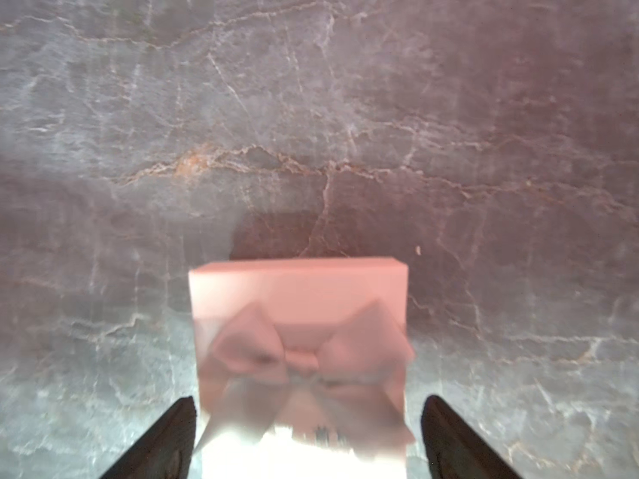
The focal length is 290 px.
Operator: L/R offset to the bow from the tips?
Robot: 1.2cm to the right
